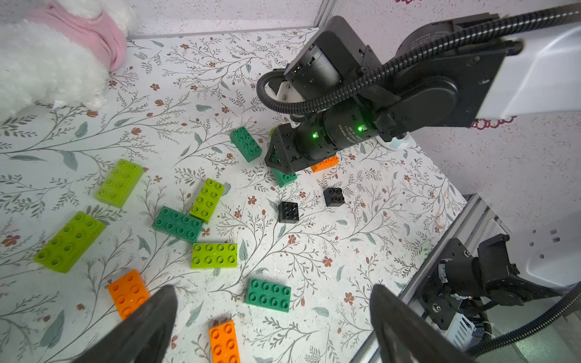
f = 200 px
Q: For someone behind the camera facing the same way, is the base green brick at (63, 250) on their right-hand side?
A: no
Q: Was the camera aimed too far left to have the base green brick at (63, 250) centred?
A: no
